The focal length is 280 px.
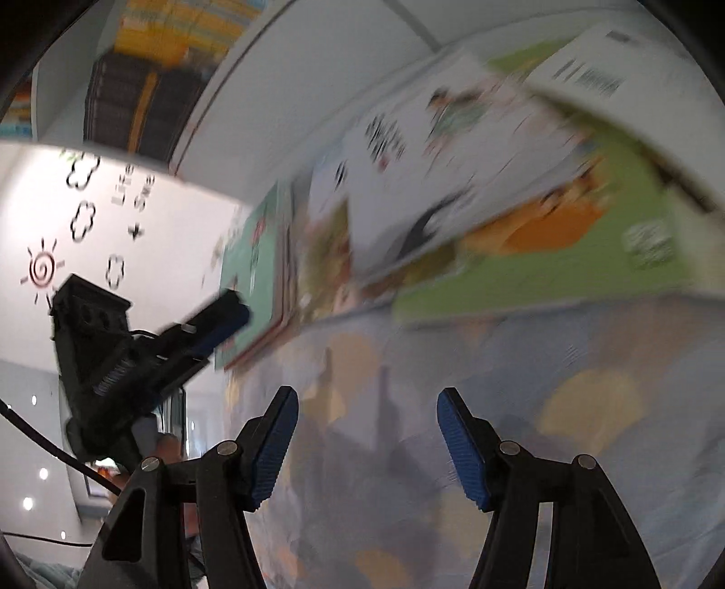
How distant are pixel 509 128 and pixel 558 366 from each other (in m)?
0.155

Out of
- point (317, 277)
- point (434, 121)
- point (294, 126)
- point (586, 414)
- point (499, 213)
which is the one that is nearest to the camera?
point (586, 414)

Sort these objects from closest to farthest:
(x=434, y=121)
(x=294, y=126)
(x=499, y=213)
(x=499, y=213), (x=434, y=121), (x=294, y=126)

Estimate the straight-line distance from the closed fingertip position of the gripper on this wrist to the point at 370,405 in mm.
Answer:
59

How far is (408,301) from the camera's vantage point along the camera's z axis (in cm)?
17.5

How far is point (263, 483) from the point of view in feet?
0.234

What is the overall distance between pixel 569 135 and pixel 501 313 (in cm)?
12.4

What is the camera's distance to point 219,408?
39.1 centimetres

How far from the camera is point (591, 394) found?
0.093 m

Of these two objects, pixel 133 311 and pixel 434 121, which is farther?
pixel 133 311

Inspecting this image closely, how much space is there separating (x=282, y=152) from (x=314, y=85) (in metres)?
0.143

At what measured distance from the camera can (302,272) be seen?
272 millimetres

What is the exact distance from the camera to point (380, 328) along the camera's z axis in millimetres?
189

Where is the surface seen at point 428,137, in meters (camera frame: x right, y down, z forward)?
(0.051, -0.147, 0.188)

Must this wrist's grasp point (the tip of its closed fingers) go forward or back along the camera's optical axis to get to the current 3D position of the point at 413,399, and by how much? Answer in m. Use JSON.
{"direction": "forward", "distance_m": 0.032}

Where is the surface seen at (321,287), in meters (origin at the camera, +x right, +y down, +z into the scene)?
(-0.038, -0.027, 0.243)

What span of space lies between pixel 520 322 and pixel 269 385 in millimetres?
248

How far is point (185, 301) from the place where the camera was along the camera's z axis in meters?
1.293

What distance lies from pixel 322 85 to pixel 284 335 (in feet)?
1.011

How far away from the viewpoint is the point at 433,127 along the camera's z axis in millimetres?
187

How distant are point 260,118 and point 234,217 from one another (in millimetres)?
289

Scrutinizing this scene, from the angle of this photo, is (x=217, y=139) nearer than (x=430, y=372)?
No

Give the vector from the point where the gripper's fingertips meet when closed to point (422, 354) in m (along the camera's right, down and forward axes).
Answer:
(0.032, -0.015, 0.033)

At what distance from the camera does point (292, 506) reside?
226mm

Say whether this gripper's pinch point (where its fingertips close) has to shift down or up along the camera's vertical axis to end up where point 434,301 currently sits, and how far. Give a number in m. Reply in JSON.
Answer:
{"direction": "up", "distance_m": 0.046}

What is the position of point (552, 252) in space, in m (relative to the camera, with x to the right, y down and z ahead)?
(0.092, -0.032, 0.113)

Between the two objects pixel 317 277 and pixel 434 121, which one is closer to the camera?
pixel 434 121
